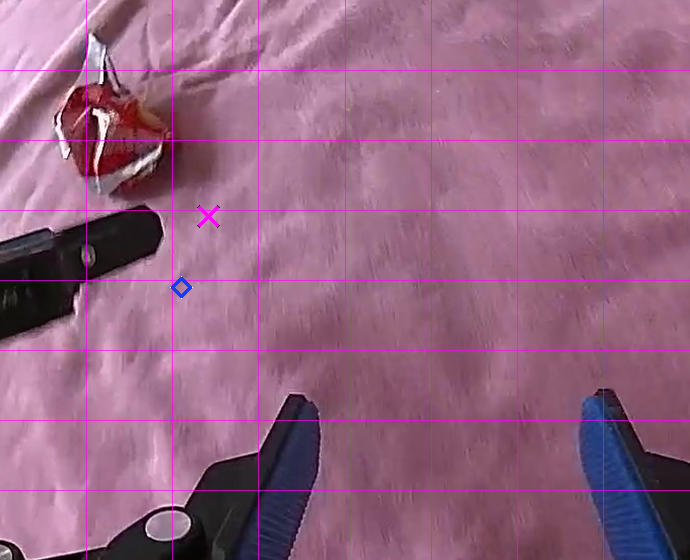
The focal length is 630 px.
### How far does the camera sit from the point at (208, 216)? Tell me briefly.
The point at (208, 216) sits 27.7 centimetres from the camera.

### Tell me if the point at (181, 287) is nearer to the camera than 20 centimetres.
no

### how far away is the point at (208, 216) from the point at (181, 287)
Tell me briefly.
The point at (208, 216) lies at a distance from the point at (181, 287) of about 3.4 centimetres.

